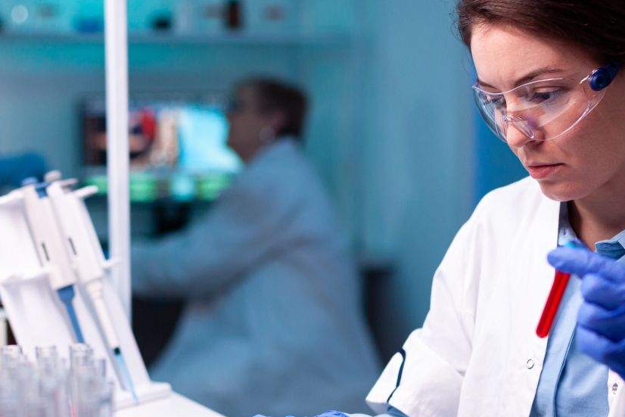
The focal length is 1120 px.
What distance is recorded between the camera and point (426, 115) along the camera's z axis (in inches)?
160

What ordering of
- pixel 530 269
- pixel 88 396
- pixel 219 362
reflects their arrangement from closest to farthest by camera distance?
pixel 88 396, pixel 530 269, pixel 219 362

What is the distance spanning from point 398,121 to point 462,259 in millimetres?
2748

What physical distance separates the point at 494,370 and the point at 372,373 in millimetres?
2463

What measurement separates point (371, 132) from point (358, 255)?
1.68 ft

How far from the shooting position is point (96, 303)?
5.24 feet

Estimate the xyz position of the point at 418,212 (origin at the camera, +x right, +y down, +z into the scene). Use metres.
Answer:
(0.39, 0.01, 4.14)

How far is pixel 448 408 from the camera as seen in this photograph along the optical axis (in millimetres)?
1491

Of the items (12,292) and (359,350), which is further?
(359,350)

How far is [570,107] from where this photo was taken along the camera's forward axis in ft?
4.30

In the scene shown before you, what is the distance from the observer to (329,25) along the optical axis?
4.78 m

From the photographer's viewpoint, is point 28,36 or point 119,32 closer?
point 119,32

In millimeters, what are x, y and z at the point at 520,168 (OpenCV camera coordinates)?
(540, -103, 2902)

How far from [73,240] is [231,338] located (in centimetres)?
229

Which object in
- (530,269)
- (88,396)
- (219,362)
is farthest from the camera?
(219,362)

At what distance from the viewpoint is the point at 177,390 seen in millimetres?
3551

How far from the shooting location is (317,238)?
12.5 feet

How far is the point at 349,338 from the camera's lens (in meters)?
3.85

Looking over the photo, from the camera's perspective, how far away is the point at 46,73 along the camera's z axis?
4609mm

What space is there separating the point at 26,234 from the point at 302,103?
257cm

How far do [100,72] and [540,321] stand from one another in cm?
364

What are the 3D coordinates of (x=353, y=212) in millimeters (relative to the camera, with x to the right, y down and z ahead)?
(172, 17, 4664)

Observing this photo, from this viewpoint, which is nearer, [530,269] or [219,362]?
[530,269]
